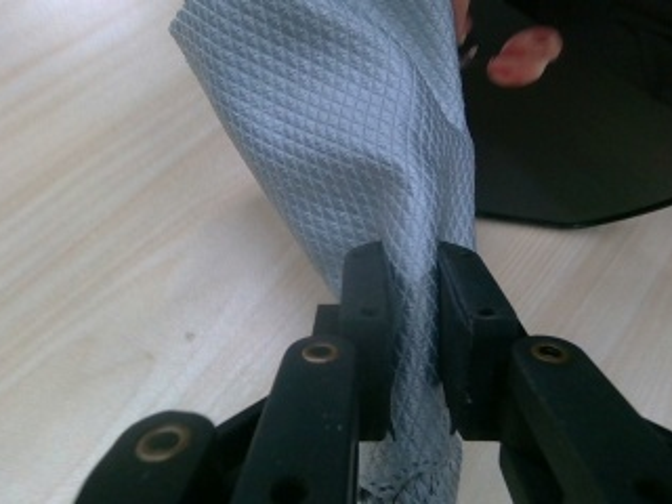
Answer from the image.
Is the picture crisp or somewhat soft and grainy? Somewhat soft and grainy
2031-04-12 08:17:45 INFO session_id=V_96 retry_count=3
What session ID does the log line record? V_96
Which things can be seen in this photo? Gripper, textured cloth, fingertips, dark flat object, wood-grain surface
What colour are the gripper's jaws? The gripper's jaws are black.
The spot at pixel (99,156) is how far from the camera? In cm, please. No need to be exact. approximately 19 centimeters
